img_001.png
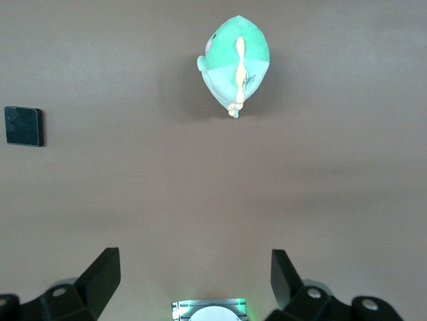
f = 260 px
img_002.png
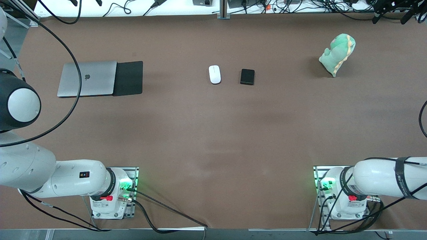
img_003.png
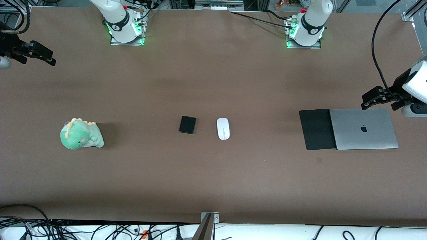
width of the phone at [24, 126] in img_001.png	8 centimeters
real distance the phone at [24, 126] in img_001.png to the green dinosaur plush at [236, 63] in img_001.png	50 centimeters
